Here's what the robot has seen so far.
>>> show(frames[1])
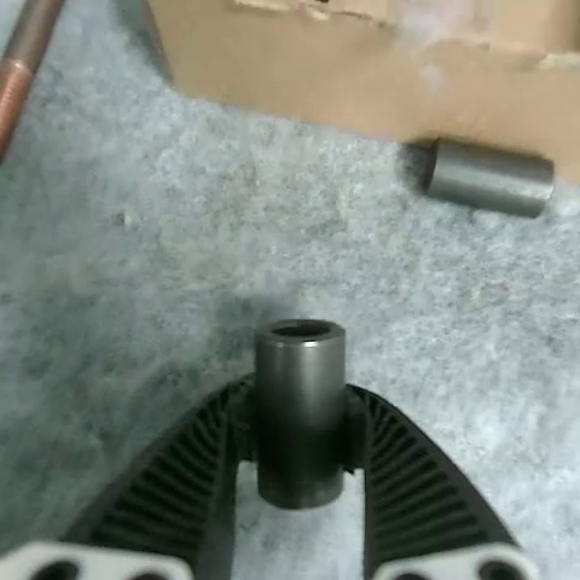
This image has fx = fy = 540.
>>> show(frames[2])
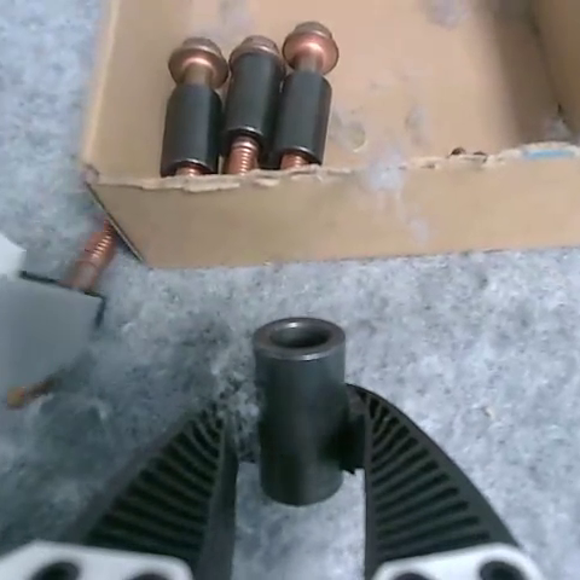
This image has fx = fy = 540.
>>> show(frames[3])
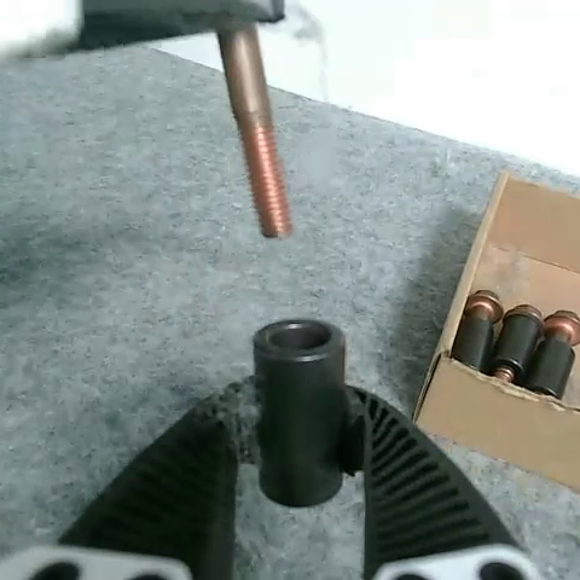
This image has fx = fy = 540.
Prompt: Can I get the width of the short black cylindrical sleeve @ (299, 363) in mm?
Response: 18 millimetres

